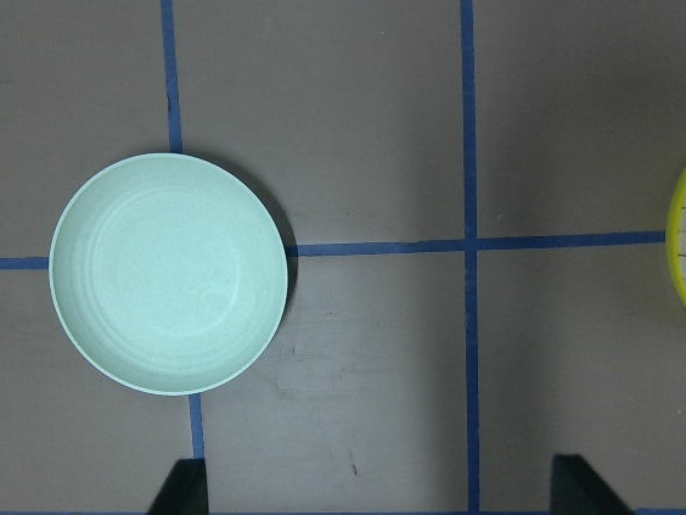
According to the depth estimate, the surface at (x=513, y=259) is 47cm from the camera.
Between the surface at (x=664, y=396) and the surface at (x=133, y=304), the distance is 46cm.
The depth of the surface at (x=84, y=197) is 46cm.
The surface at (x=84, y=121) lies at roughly 47cm from the camera.
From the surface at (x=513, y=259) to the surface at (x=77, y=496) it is 44cm.
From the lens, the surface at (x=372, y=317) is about 48cm away.
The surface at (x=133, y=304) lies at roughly 48cm from the camera.
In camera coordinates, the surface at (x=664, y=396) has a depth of 47cm.
